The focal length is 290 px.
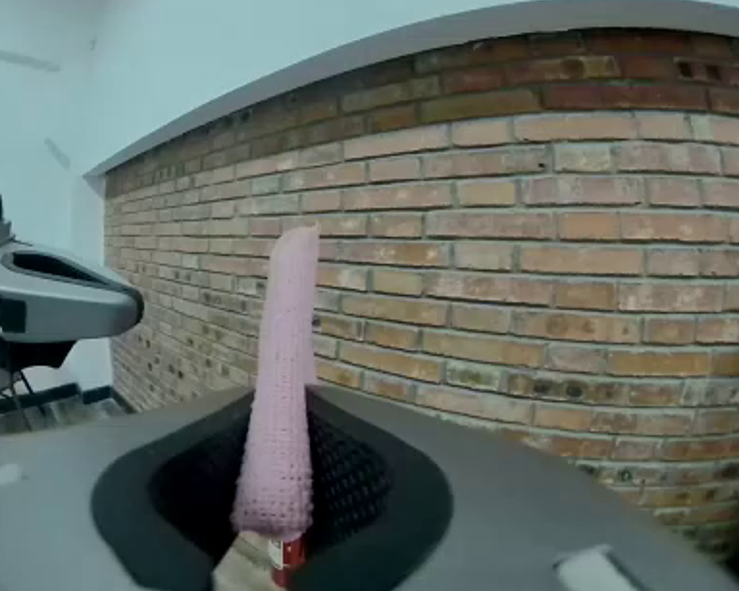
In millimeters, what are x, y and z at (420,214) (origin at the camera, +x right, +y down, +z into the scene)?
(107, -160, 585)

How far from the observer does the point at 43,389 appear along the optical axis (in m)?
1.050

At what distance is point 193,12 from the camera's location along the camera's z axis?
1.754 ft

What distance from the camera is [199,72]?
0.563m

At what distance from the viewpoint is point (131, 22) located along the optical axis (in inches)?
26.39

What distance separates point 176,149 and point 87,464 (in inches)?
47.62

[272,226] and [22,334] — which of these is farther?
[272,226]

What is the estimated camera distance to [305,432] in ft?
0.289

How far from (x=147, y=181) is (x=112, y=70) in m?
0.666

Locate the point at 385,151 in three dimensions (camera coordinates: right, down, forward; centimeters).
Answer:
(4.6, -30.4, 58.4)

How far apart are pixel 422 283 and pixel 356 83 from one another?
477mm

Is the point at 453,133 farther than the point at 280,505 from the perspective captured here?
Yes

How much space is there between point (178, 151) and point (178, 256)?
0.422m

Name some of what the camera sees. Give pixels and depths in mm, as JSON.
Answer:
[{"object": "pink cloth", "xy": [283, 368], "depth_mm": 97}]

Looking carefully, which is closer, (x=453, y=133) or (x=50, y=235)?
(x=453, y=133)

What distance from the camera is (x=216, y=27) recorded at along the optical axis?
0.515m

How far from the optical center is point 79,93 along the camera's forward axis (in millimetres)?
890

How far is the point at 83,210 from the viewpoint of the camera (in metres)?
1.101
